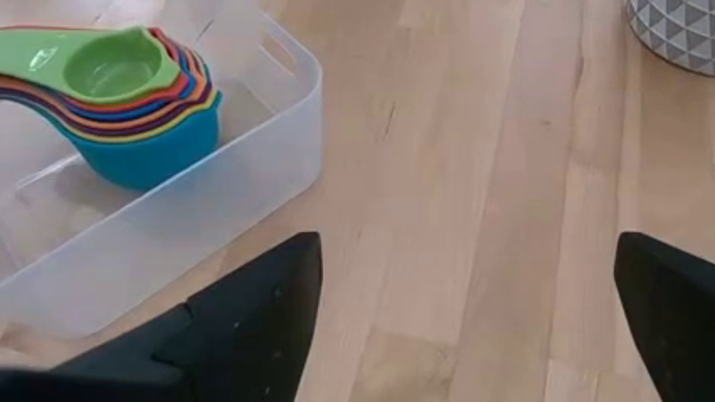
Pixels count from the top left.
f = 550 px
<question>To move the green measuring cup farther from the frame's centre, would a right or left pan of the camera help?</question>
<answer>right</answer>
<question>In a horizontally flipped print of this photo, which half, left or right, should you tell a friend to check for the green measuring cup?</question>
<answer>right</answer>
